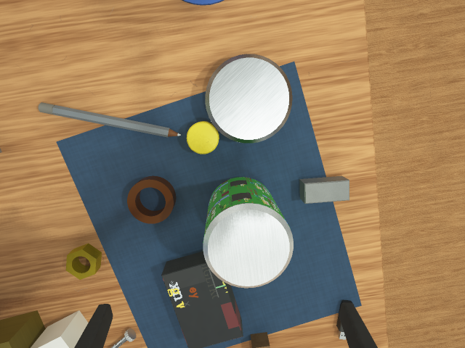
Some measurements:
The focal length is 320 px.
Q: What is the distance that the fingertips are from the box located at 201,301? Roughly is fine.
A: The distance from the fingertips to the box located at 201,301 is 24 cm.
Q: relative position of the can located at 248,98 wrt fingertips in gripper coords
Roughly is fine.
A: Seen from the gripper's frame, the fingertips reach the can located at 248,98 by moving 2 cm right, 2 cm up and 22 cm forward.
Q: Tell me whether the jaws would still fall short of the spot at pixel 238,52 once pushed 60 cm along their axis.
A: No.
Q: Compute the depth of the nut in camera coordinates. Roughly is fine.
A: Measured from the camera, the nut is 37 cm away.
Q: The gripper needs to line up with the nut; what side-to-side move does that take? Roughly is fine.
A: With respect to the gripper tips, the lateral displacement of the nut is 17 cm left.
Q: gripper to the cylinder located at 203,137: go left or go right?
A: Relative to the gripper, the cylinder located at 203,137 is on the left.
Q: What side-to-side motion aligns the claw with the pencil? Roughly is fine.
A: I need to move sideways to line up with the pencil, and the move is 12 cm left.
